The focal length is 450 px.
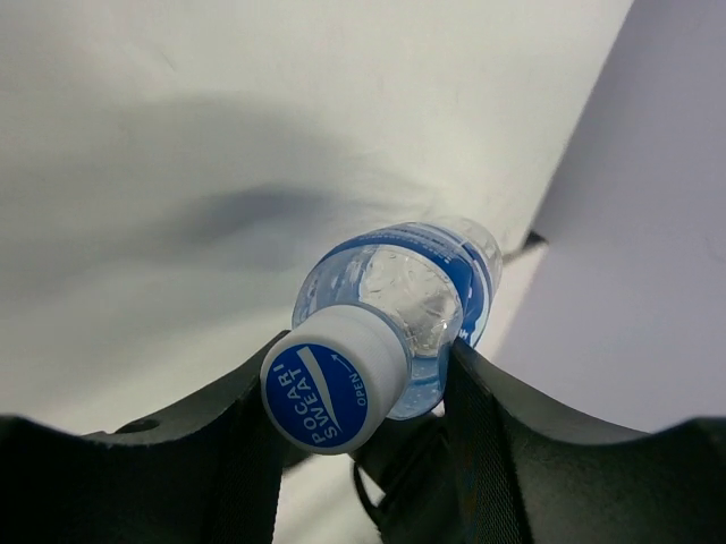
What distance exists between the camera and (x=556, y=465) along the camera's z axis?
0.058m

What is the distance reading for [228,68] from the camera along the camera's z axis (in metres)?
0.156

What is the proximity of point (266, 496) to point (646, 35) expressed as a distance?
470 millimetres

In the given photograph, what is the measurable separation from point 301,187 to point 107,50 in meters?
0.094

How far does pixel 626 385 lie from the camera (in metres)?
0.499

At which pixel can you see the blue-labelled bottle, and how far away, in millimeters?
(397, 295), 132 millimeters

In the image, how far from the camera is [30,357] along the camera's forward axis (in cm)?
15.9

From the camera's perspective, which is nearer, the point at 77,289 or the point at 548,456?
the point at 548,456

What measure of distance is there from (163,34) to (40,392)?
138 millimetres

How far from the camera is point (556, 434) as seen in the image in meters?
0.064

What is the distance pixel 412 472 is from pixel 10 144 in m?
0.257

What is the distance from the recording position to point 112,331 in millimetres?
177

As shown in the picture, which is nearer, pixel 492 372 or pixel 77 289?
pixel 492 372

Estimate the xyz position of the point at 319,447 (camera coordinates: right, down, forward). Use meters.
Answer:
(-0.012, 0.038, 0.100)

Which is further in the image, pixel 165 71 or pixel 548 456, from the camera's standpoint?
pixel 165 71

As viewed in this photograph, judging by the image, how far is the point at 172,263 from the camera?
18.0cm

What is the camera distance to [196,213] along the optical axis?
0.580 feet

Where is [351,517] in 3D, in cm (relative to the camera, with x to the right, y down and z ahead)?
(-2.5, 27.9, 51.9)
